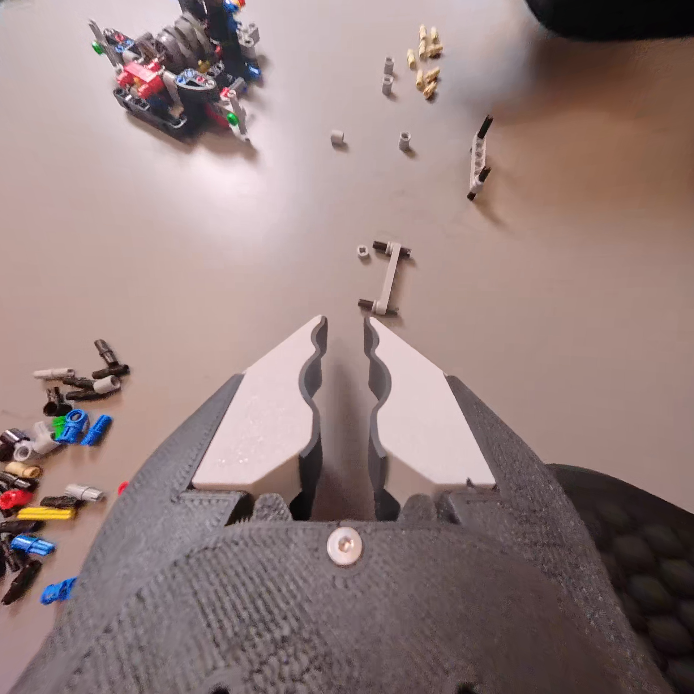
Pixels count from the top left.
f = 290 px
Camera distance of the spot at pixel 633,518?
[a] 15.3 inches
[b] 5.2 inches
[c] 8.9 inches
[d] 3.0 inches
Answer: b
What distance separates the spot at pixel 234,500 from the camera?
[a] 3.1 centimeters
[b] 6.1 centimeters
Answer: b
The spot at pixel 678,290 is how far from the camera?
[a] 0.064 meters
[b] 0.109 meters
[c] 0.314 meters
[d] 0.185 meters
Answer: d
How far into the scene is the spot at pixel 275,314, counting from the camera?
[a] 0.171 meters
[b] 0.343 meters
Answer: a
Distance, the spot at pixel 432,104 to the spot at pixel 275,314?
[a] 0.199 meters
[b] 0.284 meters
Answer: a
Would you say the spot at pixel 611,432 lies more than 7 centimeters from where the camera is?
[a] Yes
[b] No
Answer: a
